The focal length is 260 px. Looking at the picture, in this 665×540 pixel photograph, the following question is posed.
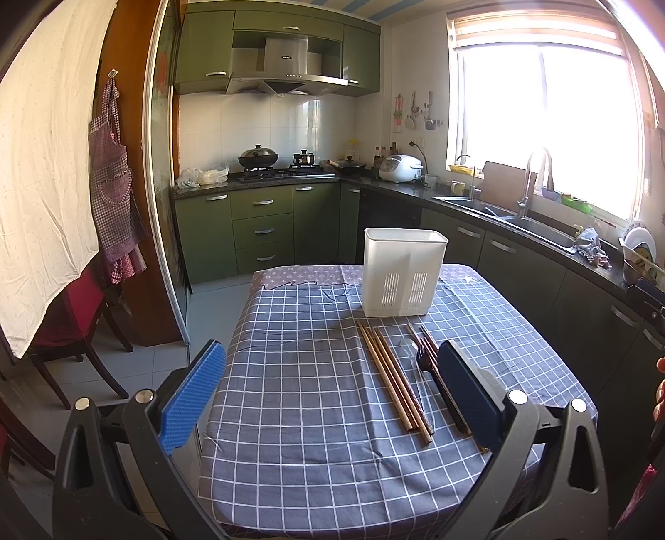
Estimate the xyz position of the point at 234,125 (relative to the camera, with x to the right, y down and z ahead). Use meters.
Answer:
(-0.836, -1.279, 1.849)

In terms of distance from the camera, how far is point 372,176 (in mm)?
2003

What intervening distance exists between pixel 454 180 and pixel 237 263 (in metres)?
1.74

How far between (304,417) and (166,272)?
1.15 m

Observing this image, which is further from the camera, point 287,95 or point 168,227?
point 287,95

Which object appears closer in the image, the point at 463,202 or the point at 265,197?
the point at 463,202

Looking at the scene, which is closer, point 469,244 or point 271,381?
point 271,381

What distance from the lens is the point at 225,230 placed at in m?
1.73

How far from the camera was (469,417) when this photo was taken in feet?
0.23

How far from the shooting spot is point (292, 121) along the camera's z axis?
2063 mm

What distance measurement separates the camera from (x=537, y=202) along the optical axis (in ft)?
3.56

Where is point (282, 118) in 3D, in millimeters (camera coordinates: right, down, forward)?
(-435, -1412, 2015)

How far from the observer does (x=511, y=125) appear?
1144 millimetres

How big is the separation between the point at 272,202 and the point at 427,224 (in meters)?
1.11

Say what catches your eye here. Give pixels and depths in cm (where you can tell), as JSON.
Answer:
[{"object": "checked tablecloth", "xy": [299, 395], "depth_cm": 31.8}, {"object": "red chair", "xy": [71, 328]}]

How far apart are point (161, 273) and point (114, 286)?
464mm

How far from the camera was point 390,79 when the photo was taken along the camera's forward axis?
1797 mm

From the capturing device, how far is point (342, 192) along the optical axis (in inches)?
77.52
